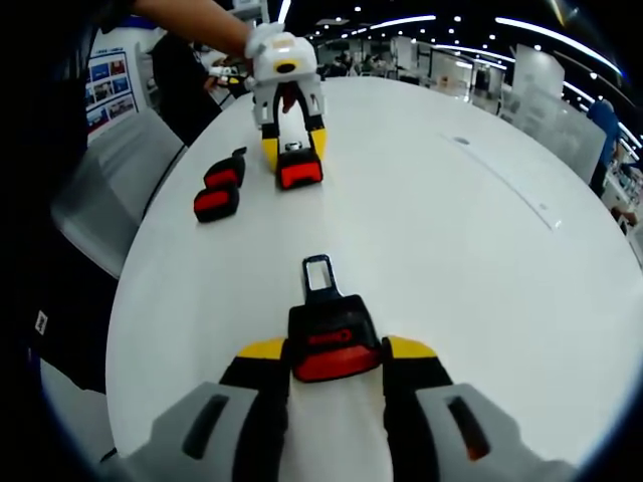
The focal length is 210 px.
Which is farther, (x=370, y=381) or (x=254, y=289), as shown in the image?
(x=254, y=289)

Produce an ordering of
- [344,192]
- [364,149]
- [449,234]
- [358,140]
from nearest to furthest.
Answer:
[449,234] → [344,192] → [364,149] → [358,140]

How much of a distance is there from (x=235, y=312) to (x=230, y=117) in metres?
0.747

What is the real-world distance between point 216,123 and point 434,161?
73.7 cm

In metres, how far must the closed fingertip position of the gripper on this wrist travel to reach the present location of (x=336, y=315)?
0.024

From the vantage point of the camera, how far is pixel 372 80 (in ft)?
3.452

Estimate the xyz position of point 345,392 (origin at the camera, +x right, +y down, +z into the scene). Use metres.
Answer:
(0.010, 0.088, 0.105)

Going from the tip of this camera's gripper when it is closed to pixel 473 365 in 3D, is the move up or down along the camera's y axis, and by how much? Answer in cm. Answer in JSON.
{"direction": "down", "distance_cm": 1.9}

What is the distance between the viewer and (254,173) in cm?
27.8

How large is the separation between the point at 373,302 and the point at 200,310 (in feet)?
0.451

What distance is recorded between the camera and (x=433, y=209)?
20.0cm

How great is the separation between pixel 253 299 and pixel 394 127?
40.6cm

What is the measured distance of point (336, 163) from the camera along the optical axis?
0.272 metres

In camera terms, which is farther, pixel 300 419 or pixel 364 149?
pixel 364 149

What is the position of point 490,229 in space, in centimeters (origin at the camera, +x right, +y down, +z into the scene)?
(17.1, -1.8, 17.7)

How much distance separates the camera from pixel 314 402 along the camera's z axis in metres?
0.102

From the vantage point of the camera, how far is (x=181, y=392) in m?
0.100

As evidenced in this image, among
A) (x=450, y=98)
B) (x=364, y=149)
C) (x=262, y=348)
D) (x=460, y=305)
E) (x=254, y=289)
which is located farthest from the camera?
(x=450, y=98)

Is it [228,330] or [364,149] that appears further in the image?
[364,149]

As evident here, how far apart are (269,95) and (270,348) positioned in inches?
11.08

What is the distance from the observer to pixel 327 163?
0.899 feet

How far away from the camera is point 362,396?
0.102 meters

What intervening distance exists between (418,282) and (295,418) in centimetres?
12.8

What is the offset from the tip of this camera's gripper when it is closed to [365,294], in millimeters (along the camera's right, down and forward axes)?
(22, -27, 22)

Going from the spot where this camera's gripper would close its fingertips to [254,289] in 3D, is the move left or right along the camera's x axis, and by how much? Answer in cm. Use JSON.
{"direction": "left", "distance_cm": 6.2}

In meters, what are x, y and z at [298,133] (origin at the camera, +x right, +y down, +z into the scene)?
(-0.059, -0.222, 0.372)

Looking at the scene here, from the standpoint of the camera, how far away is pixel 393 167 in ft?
0.844
